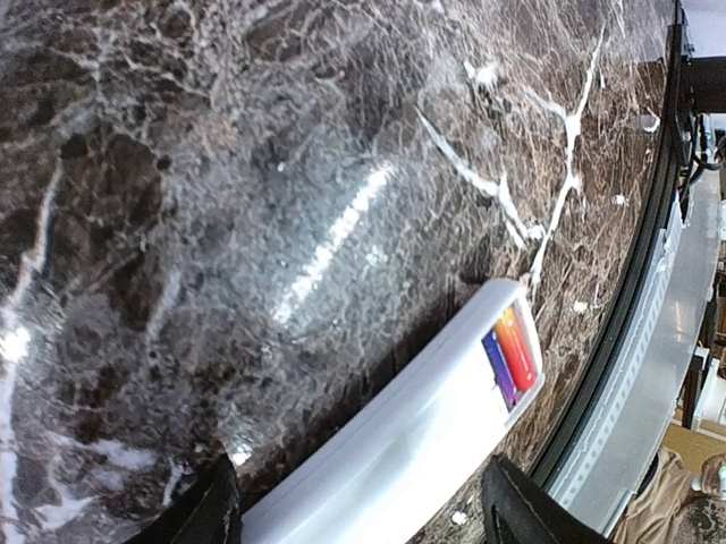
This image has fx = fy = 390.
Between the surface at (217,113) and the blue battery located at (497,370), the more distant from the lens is the blue battery located at (497,370).
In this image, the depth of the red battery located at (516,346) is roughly 12.1 cm.
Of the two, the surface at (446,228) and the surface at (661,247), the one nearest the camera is the surface at (446,228).
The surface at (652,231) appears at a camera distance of 24.6 cm.
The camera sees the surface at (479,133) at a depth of 12.3 cm.
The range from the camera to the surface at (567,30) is 14.9 cm.
